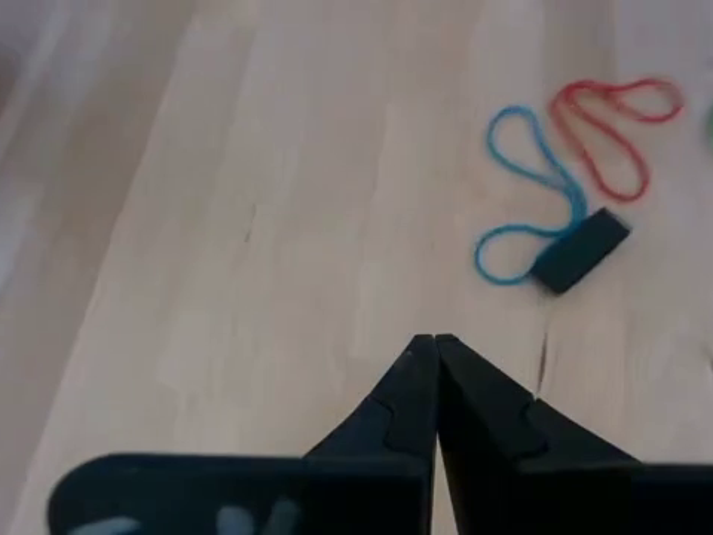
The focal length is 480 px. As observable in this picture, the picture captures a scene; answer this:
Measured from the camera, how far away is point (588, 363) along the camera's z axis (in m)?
0.239

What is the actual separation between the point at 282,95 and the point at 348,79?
1.67 inches

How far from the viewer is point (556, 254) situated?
9.88 inches

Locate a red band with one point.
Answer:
[611,131]

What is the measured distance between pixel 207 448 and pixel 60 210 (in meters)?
0.160

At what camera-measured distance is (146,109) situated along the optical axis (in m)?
0.300

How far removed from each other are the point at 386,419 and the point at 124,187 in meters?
0.264

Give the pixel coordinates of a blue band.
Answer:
[577, 198]

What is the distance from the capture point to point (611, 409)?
231mm

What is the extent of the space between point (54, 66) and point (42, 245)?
127 millimetres

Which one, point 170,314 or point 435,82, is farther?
point 435,82

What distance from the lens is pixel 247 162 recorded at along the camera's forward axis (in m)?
0.285

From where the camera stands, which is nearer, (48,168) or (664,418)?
(664,418)

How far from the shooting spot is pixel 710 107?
29.3 cm

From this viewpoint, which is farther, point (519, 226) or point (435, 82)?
point (435, 82)

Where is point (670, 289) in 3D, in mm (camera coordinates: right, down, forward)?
(170, 12, 252)

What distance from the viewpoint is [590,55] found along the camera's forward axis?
0.308m

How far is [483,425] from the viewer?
66mm

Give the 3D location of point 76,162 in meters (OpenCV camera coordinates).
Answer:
(-0.164, -0.062, 0.288)
